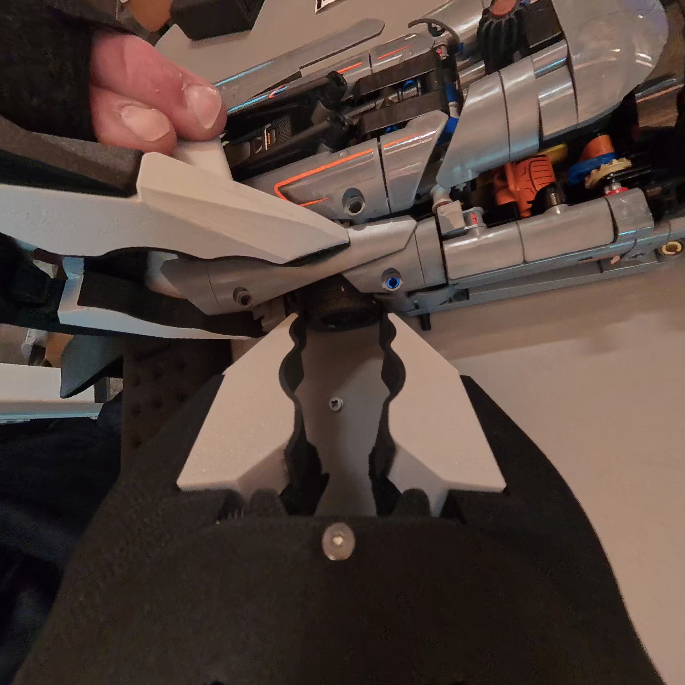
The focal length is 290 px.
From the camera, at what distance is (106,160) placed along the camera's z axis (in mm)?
70

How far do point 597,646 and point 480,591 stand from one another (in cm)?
1.5

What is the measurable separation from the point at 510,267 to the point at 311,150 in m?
0.08

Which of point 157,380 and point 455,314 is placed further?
point 157,380

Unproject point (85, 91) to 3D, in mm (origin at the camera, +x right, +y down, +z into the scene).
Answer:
(-65, -64, 73)

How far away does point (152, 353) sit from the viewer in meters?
0.21

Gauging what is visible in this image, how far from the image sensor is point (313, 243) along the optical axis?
101mm

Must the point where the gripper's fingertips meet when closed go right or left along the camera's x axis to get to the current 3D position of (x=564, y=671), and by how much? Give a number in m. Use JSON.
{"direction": "right", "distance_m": 0.028}

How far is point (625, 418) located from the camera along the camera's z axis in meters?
0.11

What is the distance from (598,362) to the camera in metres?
0.12

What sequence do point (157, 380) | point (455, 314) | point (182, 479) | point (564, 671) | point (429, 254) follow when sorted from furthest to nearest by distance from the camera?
point (157, 380), point (455, 314), point (429, 254), point (182, 479), point (564, 671)

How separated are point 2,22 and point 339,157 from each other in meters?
0.08

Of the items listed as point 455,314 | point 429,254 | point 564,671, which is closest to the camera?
point 564,671

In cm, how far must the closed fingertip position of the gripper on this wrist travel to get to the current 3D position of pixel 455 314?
5.8

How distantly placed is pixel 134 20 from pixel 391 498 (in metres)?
0.57

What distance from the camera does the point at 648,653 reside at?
10.0 centimetres

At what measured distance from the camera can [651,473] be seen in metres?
0.11

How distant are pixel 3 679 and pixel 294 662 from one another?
0.30 metres

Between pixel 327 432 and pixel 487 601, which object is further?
pixel 327 432

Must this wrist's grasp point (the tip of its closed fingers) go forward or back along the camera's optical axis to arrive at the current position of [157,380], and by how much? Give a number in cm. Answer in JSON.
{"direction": "forward", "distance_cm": 5.4}

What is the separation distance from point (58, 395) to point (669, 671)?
189.5 cm

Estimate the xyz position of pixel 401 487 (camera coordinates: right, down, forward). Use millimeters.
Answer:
(16, 38, 76)

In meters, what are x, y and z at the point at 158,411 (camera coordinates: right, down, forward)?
(-0.128, 0.048, 0.200)

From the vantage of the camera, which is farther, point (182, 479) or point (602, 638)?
point (182, 479)

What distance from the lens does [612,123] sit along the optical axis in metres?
0.09

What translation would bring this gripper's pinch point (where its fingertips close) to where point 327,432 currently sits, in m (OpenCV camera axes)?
(-0.009, 0.067, 0.014)

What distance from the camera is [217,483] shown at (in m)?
0.06
